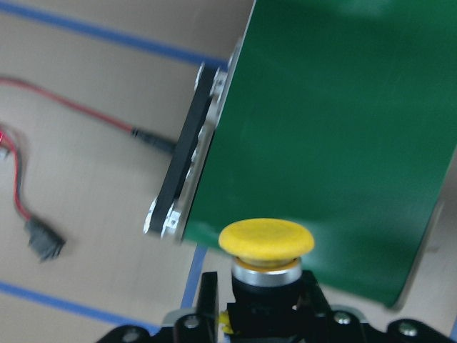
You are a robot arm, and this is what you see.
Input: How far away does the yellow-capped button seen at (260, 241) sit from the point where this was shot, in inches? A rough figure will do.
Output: 5
